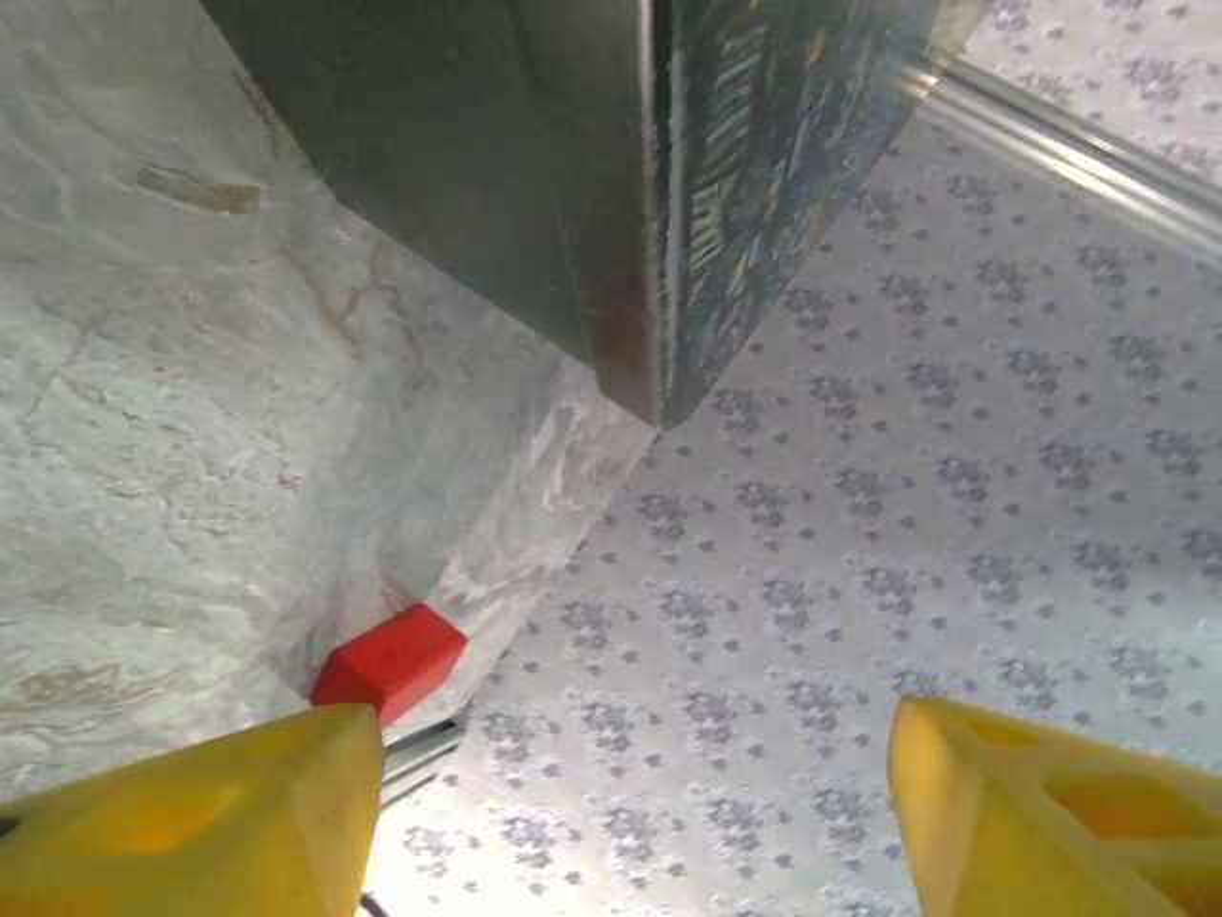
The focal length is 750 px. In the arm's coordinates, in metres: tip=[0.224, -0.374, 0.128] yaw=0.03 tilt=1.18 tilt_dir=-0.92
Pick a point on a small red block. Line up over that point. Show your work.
Small red block: pixel (388, 660)
Going straight down, the gripper lands at: (25, 286)
Offset right in the picture ~ -0.047 m (as if seen from straight overhead; perspective puts the point's pixel right of the landing spot)
Offset up in the picture ~ -0.213 m
Picture right, in the arm's axes = (cos(yaw), sin(yaw)) = (cos(0.03), sin(0.03)) = (1.000, 0.030)
Picture up, in the arm's axes = (-sin(yaw), cos(yaw)) = (-0.030, 1.000)
Move = offset right * picture right + offset up * picture up = -0.047 * (1.000, 0.030) + (-0.213) * (-0.030, 1.000) = (-0.041, -0.214) m
New position = tip + move = (0.224, -0.374) + (-0.041, -0.214) = (0.183, -0.588) m
Distance to move = sqrt((-0.041)**2 + (-0.214)**2) = 0.218 m
Already lined up (within 0.02 m)? 0.218 >= 0.02, so no
